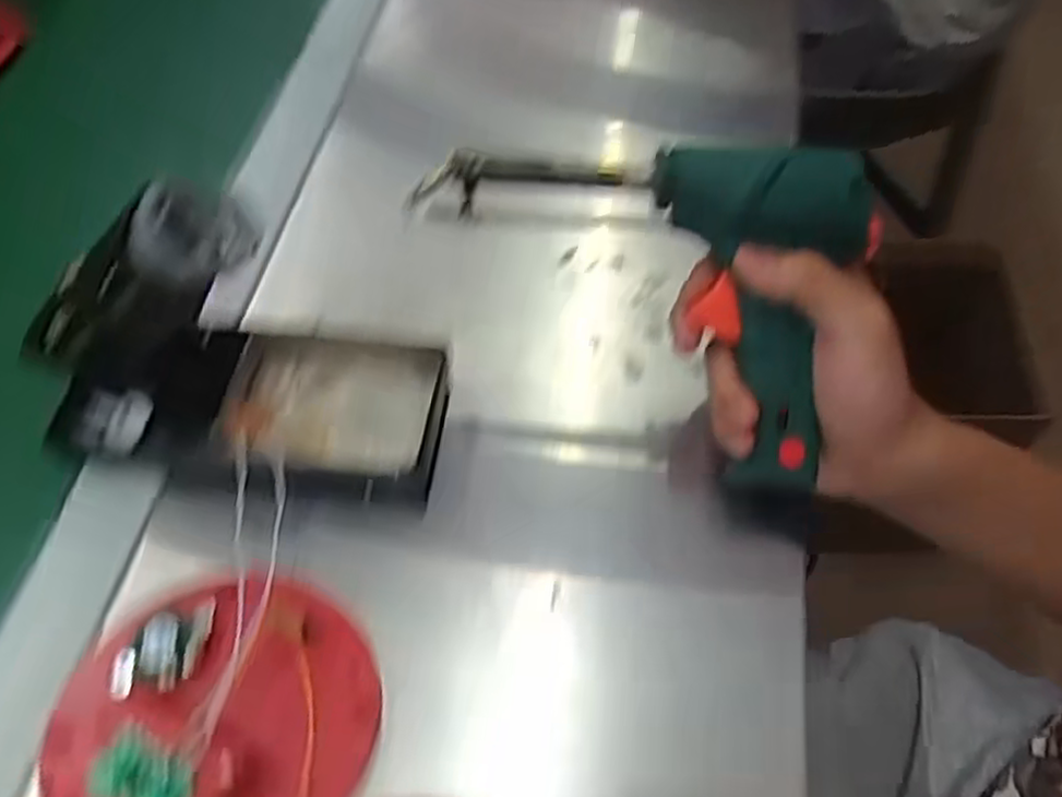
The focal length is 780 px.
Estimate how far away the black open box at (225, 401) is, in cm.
36.7
